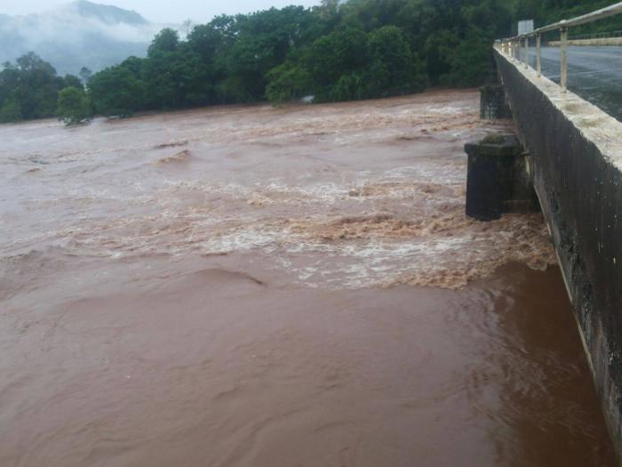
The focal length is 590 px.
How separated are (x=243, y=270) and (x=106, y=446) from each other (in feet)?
12.2

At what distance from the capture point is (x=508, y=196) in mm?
9148

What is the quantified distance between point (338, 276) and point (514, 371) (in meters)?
2.97

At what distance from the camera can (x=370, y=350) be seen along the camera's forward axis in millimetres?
5809

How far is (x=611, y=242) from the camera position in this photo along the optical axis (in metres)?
3.04

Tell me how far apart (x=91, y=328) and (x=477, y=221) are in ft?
19.3

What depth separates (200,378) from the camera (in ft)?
18.5

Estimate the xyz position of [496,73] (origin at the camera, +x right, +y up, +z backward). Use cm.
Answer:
(1047, 904, -3331)

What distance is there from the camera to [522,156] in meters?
8.98

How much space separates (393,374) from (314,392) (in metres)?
0.74

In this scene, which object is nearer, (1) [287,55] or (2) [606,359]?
(2) [606,359]

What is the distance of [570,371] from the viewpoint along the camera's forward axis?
5145 millimetres

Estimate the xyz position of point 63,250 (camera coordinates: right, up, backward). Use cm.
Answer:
(-428, -29, -1019)

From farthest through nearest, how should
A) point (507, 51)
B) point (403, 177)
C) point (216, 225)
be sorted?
point (507, 51) → point (403, 177) → point (216, 225)

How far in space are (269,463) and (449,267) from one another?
4111 millimetres

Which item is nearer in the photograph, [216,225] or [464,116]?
[216,225]

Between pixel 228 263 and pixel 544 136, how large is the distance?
463 cm

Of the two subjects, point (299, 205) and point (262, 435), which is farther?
point (299, 205)

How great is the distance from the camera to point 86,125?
38.3 meters

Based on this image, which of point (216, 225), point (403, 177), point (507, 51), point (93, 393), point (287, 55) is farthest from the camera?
point (287, 55)

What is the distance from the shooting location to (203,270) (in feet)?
27.5

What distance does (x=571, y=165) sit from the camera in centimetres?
429

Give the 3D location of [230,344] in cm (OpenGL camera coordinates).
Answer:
(-85, -117, -620)
